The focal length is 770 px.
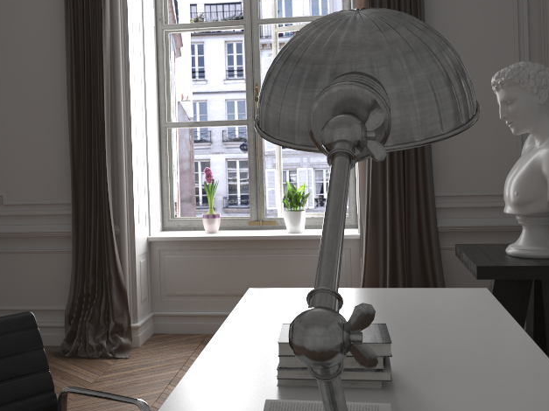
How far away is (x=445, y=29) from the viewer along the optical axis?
4823 millimetres

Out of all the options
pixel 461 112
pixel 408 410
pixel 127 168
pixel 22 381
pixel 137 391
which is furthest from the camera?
pixel 127 168

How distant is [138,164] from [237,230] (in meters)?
0.93

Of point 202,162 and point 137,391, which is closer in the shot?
point 137,391

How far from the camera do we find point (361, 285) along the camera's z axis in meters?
4.89

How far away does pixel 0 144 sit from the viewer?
17.0 feet

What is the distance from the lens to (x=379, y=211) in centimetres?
482

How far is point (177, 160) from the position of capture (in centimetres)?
853

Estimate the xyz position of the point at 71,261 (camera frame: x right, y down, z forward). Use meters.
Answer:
(-1.37, 0.38, 5.19)

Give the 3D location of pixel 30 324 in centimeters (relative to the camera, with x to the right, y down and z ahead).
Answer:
(-59, 29, 185)

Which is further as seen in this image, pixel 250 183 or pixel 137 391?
pixel 250 183

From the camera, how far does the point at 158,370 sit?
4619 mm

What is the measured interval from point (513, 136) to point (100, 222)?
8.74 feet

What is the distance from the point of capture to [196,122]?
18.7 feet

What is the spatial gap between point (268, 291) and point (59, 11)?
3.00 m

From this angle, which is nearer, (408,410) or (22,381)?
(408,410)

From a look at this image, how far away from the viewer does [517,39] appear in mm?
4770

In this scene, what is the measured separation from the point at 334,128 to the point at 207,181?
5.00 meters

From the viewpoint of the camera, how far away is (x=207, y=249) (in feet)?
17.9

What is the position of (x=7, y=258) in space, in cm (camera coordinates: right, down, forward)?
(-183, 36, 524)

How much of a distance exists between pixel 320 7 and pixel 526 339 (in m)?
6.65

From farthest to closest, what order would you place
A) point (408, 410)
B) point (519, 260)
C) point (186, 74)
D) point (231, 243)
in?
1. point (186, 74)
2. point (231, 243)
3. point (519, 260)
4. point (408, 410)

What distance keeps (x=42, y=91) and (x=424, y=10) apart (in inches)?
101
